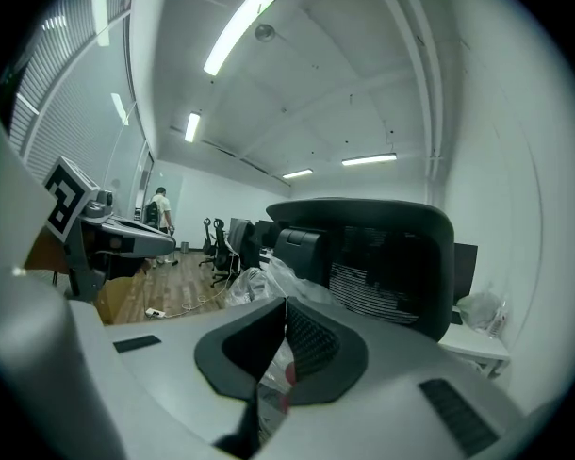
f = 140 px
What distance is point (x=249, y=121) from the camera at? 2.93 m
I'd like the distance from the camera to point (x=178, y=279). 2.14 m
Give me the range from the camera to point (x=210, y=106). 2.42 m
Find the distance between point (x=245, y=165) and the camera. 5.07 m
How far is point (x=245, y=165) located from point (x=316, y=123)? 3.29 m
